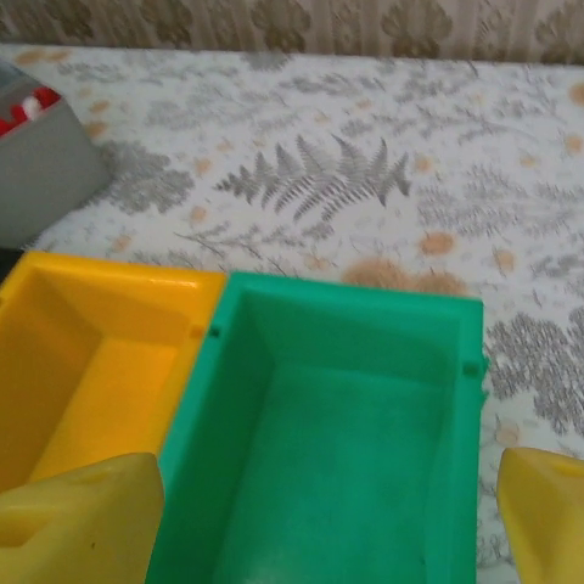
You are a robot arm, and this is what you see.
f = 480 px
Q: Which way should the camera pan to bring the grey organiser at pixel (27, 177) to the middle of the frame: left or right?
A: left
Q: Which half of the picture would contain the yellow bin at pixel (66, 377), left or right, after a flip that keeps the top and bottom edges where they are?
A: right
